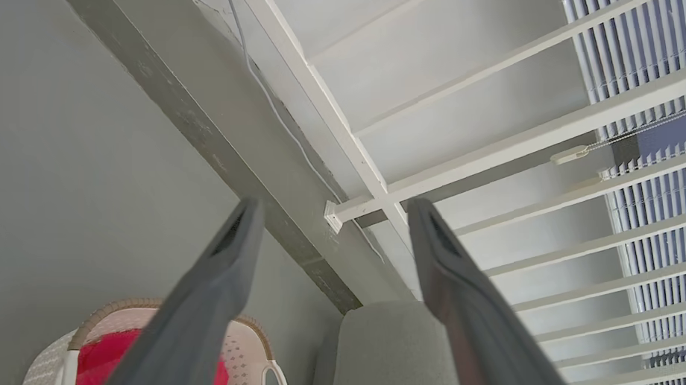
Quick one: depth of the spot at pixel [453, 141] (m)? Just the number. 1.071
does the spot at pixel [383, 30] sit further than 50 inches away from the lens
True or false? false
